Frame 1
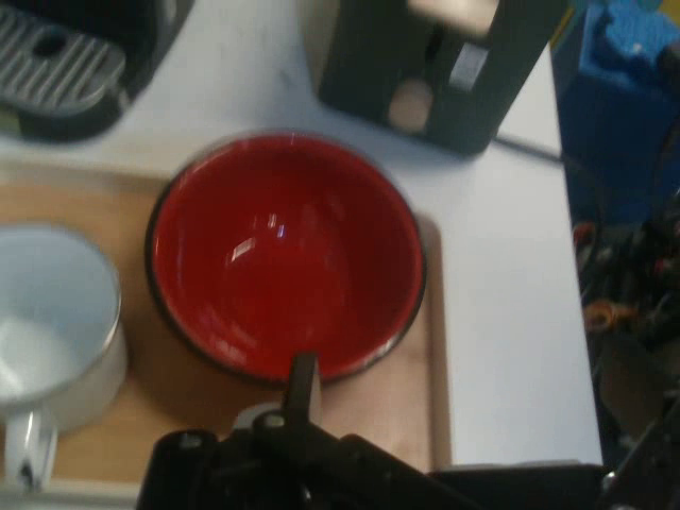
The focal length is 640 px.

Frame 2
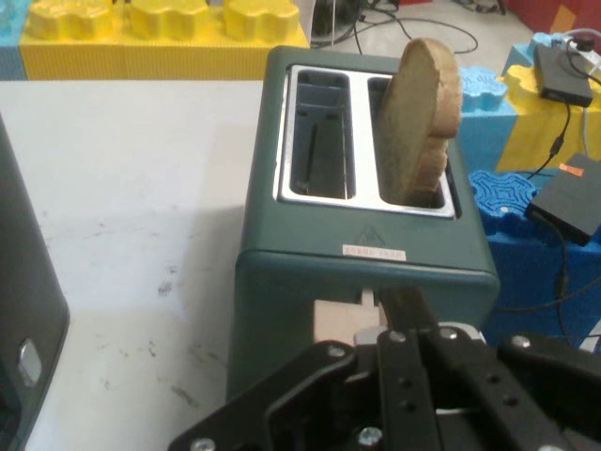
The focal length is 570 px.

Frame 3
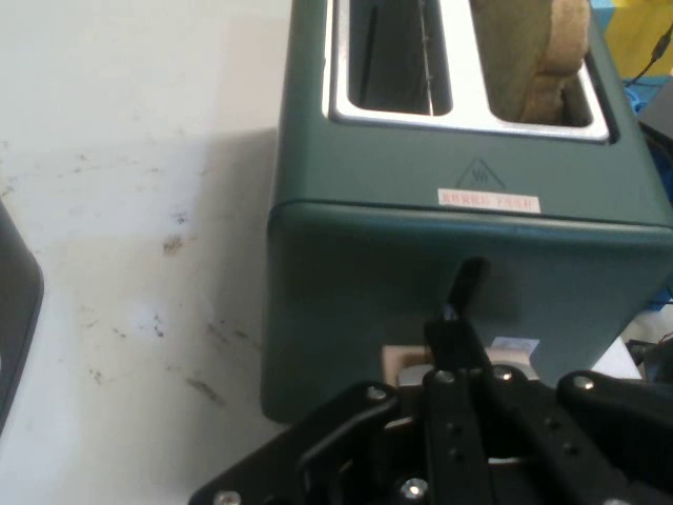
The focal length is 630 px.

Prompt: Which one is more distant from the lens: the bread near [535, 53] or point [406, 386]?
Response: bread near [535, 53]

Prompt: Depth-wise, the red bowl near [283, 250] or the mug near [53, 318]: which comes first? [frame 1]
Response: mug

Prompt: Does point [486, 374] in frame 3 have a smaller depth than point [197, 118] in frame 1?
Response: yep

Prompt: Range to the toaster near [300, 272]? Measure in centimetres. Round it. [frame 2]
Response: 26

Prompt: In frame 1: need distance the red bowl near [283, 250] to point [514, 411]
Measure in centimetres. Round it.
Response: 18

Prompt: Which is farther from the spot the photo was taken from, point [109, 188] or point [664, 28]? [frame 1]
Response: point [664, 28]

